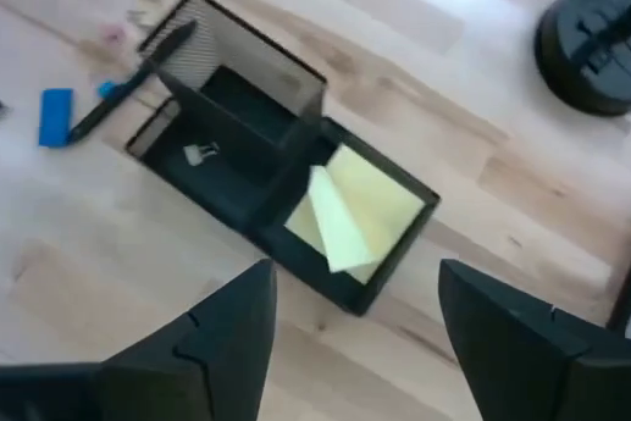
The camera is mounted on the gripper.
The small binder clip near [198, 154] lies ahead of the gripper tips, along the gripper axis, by 22.0 centimetres.
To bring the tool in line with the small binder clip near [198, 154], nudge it left.
